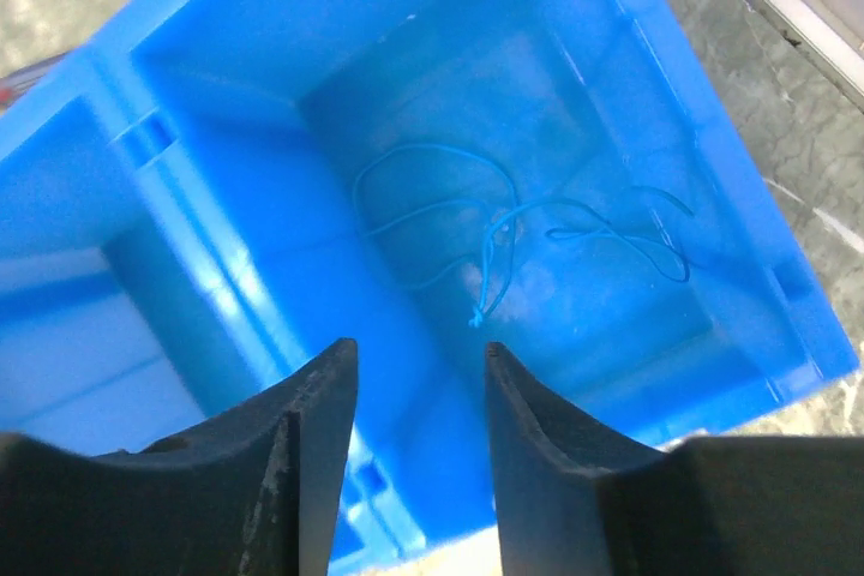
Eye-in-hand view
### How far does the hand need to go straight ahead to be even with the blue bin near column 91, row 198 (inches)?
4.1in

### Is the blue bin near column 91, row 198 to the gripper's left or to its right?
left

